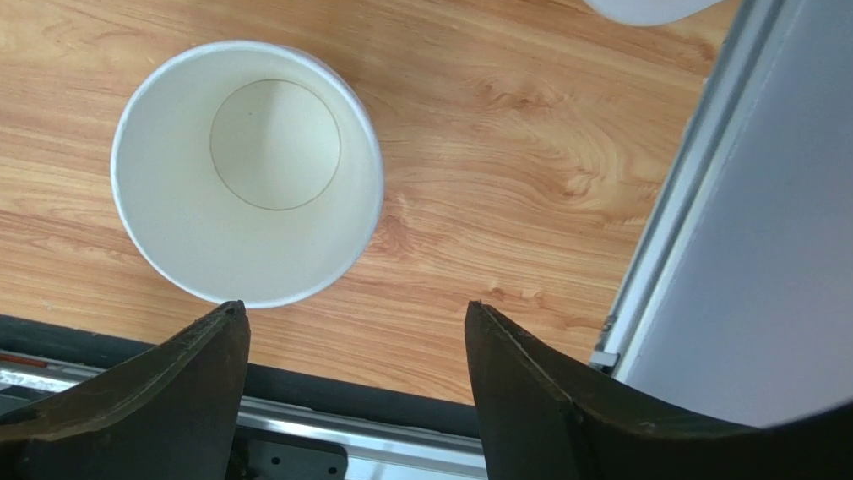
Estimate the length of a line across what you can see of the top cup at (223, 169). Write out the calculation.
Actual size ≈ 8.8 cm
Edge pixels: (112, 153), (383, 194)
Apparent size = sqrt((383 - 112)^2 + (194 - 153)^2) = 274 px
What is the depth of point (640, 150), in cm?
32.8
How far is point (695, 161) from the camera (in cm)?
34.1
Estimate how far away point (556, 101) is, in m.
0.316
